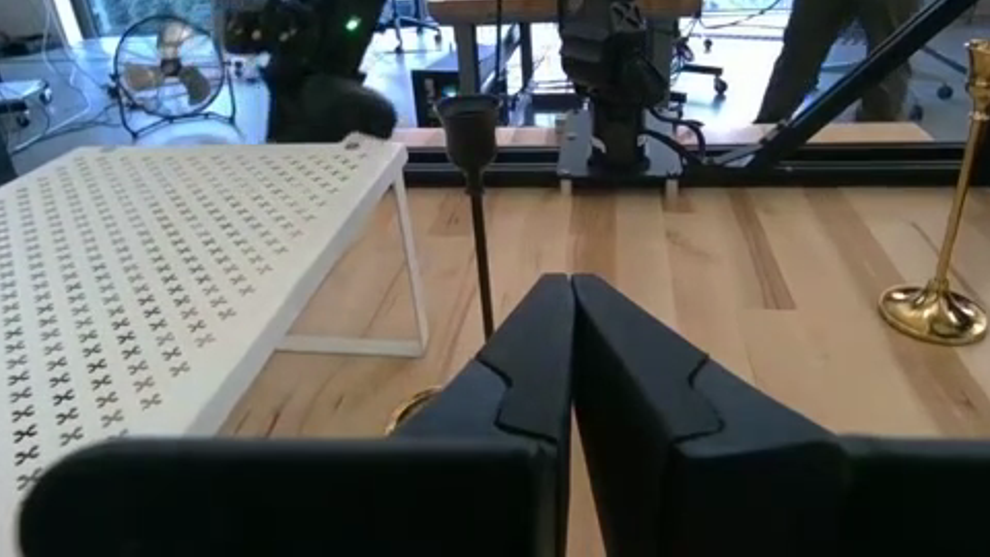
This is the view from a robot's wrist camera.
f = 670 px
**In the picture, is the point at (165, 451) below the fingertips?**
Yes.

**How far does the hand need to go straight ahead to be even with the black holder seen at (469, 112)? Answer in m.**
About 0.300m.

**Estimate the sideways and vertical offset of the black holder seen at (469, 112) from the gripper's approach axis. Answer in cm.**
3.7cm left, then 3.8cm down.

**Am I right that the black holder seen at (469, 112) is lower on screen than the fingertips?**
No.

